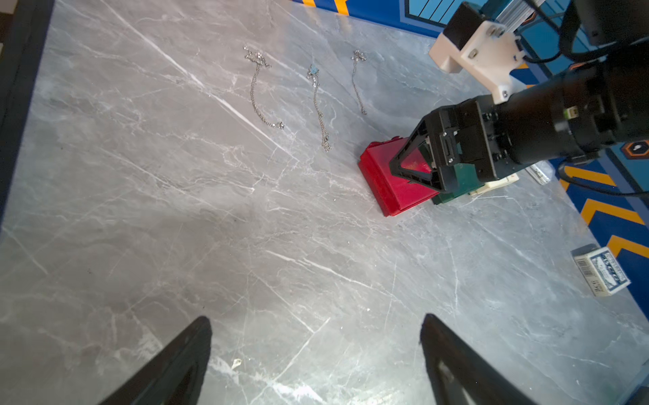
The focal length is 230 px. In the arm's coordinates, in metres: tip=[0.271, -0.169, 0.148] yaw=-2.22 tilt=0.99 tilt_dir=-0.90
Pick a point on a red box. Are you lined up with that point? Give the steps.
Red box: at (400, 194)
Going straight down, the gripper lands at: (266, 325)
Error right in the image ≈ 0.143 m
Error up in the image ≈ 0.132 m
Image right, in the arm's axes = (cos(yaw), sin(yaw)) = (cos(-2.22), sin(-2.22)) = (-0.605, -0.797)
Image up, in the arm's axes = (-sin(yaw), cos(yaw)) = (0.797, -0.605)
Move = error right × image right + error up × image up = 0.143 × (-0.605, -0.797) + 0.132 × (0.797, -0.605) = (0.019, -0.194) m
Goal = tip + move = (0.271, -0.169) + (0.019, -0.194) = (0.290, -0.363) m
Distance to move = √(0.019² + (-0.194)²) = 0.195 m
Lined up (within 0.02 m)? 0.195 ≥ 0.02, so no
